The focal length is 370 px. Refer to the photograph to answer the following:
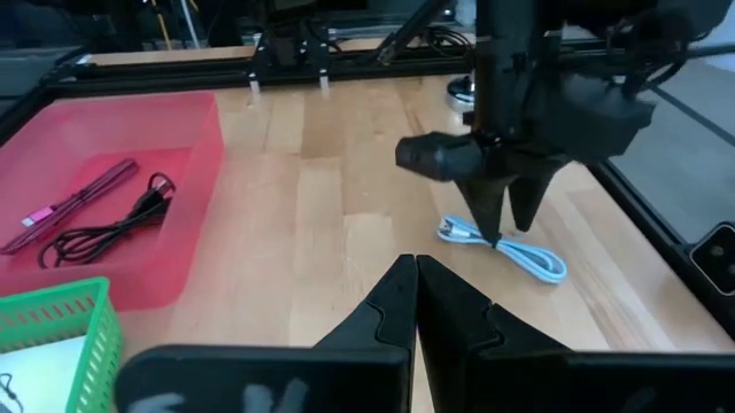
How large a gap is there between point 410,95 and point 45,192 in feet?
1.538

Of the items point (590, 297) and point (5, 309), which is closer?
point (5, 309)

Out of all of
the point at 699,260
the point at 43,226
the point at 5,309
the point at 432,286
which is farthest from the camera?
the point at 43,226

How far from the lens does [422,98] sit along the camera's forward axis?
563 mm

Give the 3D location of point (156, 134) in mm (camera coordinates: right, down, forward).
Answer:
(-263, -93, 453)

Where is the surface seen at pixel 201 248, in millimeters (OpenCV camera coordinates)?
(-158, 36, 346)

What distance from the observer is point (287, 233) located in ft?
1.182

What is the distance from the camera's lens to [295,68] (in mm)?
585

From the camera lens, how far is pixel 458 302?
0.246 feet

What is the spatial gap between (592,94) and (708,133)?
8.167 feet

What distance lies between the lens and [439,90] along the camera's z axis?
1.909ft

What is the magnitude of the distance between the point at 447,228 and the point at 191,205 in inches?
9.25

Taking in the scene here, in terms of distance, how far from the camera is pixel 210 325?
0.288 meters

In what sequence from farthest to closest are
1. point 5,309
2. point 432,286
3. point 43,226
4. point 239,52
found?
point 239,52 → point 43,226 → point 5,309 → point 432,286

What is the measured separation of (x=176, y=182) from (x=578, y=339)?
1.374 feet

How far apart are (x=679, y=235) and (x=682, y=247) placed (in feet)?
0.059

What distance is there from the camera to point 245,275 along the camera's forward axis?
323 millimetres

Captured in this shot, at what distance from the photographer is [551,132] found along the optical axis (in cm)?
24.4

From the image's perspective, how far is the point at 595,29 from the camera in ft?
0.690

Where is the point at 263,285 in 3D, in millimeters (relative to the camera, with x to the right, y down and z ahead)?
(-91, 64, 316)

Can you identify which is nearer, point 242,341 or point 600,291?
point 242,341

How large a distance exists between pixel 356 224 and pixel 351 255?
40 millimetres

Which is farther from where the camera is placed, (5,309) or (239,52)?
(239,52)
